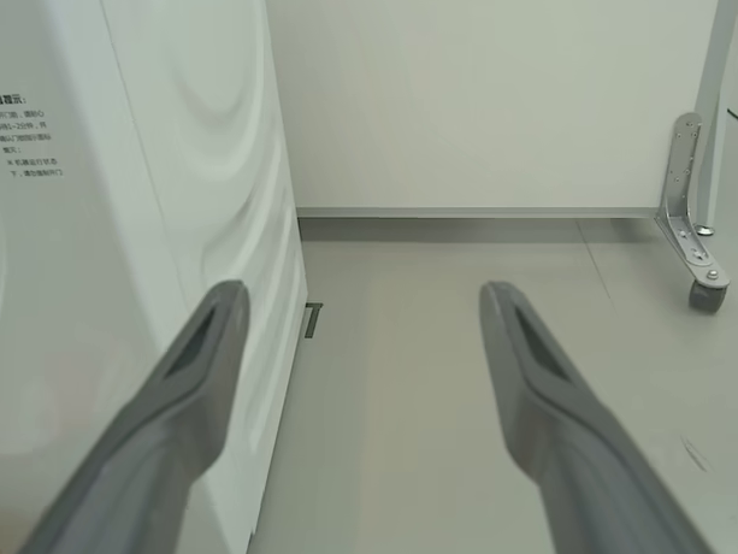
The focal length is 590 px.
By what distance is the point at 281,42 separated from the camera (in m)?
0.927

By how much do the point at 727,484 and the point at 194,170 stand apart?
0.626 m

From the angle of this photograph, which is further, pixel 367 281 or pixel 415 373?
pixel 367 281

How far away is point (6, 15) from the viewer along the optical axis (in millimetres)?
273

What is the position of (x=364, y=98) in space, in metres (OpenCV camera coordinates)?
(-0.016, -0.291, 0.969)

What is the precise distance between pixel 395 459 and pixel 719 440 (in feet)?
1.225

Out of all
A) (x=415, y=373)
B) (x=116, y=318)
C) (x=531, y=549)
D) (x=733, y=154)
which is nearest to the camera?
(x=116, y=318)

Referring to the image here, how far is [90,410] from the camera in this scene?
1.355ft

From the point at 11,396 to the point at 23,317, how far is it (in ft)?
0.268

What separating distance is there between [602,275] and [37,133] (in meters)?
0.919

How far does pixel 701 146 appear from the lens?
0.973m

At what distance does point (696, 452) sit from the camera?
2.210 ft

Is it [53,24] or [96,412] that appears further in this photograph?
[96,412]

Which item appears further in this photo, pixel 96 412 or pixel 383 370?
pixel 383 370

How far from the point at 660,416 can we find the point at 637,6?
573 millimetres

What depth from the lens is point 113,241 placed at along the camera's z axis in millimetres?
337

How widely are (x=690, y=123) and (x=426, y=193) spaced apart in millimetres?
428

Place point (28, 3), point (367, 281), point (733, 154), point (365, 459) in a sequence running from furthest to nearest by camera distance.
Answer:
point (733, 154) → point (367, 281) → point (365, 459) → point (28, 3)

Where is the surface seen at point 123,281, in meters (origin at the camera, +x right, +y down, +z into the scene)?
(-0.154, 0.003, 0.352)

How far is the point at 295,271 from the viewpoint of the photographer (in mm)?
892

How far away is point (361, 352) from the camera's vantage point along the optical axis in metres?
0.884

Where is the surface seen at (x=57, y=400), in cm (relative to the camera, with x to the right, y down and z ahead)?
(-22.9, 9.0, 40.8)

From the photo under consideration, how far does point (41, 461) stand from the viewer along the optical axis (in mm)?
450
